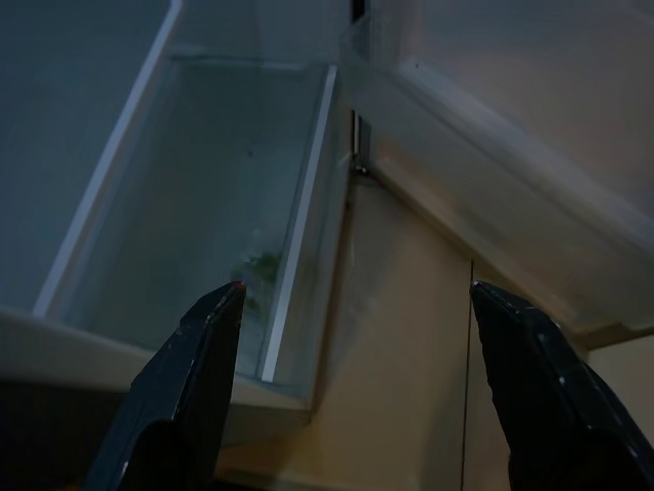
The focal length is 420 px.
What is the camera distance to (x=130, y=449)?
0.199 ft

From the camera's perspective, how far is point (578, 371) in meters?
0.072

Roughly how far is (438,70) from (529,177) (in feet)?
0.350

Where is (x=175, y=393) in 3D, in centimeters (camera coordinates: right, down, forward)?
(-2.6, 2.5, 6.9)

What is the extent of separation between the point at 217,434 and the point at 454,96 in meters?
0.296

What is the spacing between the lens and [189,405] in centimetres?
6.8

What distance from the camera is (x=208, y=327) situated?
0.081 metres

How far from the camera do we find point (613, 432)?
0.206ft

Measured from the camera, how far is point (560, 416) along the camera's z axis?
0.226 ft

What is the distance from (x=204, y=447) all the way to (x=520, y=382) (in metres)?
0.062

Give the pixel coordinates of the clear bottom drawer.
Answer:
[216,194]

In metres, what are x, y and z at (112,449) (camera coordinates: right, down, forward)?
(-0.032, 0.030, 0.061)

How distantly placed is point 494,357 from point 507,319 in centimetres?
1.3

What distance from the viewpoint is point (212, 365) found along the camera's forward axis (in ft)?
0.265

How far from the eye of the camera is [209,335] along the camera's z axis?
0.081m
